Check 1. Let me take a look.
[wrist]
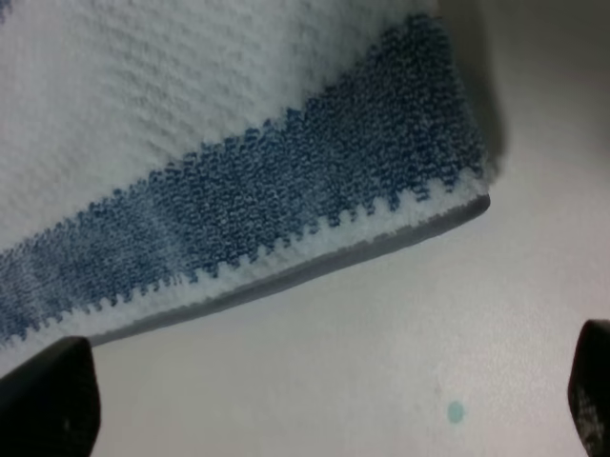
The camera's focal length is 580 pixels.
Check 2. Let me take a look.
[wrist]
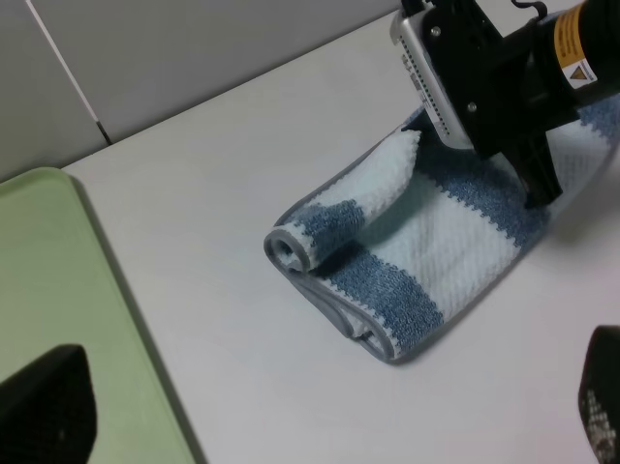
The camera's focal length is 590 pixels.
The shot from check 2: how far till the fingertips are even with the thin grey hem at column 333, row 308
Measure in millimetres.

291mm

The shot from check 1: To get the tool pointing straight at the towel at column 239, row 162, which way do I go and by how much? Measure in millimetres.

29mm left, 16mm up

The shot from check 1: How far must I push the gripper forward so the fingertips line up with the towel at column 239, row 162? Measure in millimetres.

106mm

